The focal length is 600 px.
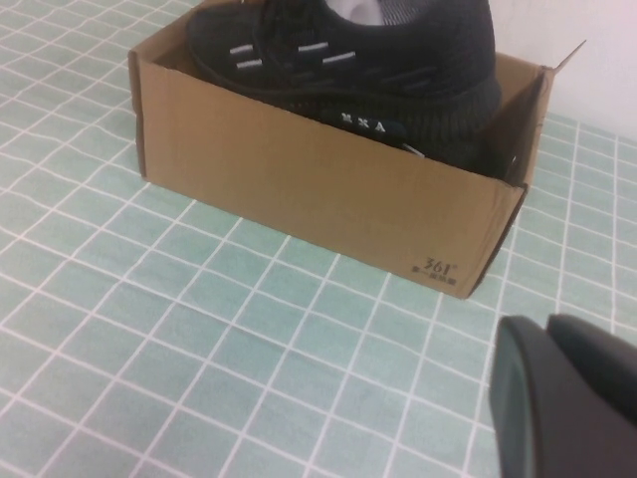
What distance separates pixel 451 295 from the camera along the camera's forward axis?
0.510 m

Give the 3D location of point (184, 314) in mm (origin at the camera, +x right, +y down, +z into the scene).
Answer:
(-100, 48, 460)

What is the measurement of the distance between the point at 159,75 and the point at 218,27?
0.071 metres

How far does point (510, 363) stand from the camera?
10.8 cm

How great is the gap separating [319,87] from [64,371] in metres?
0.279

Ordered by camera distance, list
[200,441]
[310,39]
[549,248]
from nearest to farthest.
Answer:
[200,441] → [310,39] → [549,248]

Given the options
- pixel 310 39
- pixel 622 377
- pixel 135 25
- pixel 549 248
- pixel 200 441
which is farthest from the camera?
pixel 135 25

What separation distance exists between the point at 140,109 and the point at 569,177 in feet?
1.488

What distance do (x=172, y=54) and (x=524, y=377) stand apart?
48.6 cm

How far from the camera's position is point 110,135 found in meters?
0.619

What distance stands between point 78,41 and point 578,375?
0.798 metres

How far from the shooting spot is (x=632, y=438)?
7.6 centimetres

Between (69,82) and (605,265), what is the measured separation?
23.51 inches

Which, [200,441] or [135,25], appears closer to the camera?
[200,441]

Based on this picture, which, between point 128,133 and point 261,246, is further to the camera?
point 128,133

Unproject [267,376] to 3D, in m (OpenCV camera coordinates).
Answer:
(-0.035, 0.089, 0.429)

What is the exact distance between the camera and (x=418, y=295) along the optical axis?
50.7 cm

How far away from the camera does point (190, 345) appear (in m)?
0.441

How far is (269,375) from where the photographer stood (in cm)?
43.0

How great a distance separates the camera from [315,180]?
1.580ft

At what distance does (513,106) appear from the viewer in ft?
1.942

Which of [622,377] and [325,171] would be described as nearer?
[622,377]

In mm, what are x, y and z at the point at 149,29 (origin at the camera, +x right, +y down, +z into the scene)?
(-220, -294, 806)
